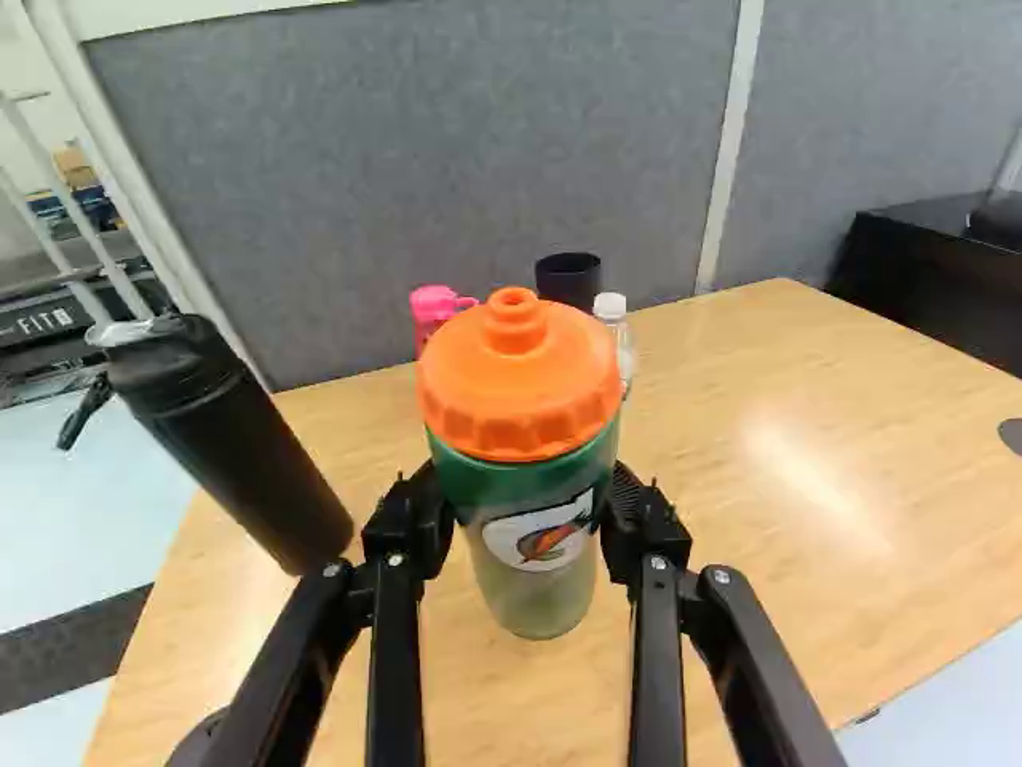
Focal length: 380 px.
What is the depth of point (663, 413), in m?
0.49
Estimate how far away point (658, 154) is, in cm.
61.3
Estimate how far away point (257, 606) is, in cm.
33.1
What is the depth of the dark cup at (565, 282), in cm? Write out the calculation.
Physical size ≈ 8.1 cm
Edge pixels: (537, 282), (601, 282)
Size in pixels = 601 − 537 = 64 px
Distance from the camera = focal length × physical size / size in pixels = 380 × 8.1 / 64 = 48.1 cm
